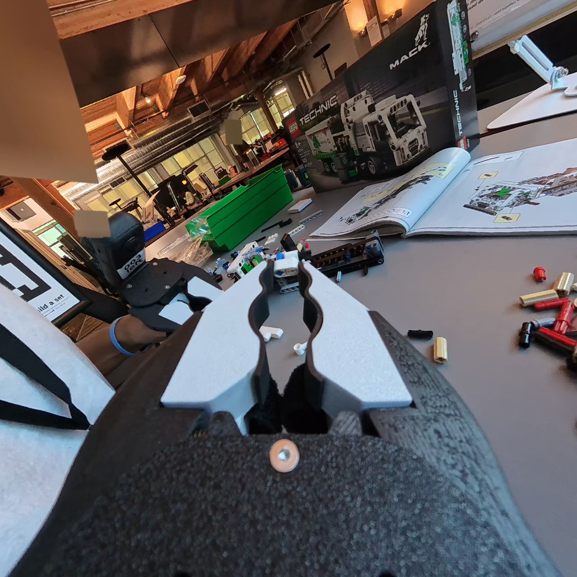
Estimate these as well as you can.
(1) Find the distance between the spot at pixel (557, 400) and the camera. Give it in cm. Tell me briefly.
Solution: 11.7 cm from the camera.
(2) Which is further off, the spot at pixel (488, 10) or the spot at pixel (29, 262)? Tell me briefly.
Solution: It's the spot at pixel (29, 262).
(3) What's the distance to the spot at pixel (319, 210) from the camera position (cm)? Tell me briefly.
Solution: Roughly 50.9 cm.
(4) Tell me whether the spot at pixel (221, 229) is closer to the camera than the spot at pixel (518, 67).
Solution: Yes.
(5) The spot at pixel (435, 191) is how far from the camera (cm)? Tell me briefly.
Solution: I'd say 30.2 cm.
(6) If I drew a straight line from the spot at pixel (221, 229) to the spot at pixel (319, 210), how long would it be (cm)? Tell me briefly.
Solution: That's roughly 26.0 cm.
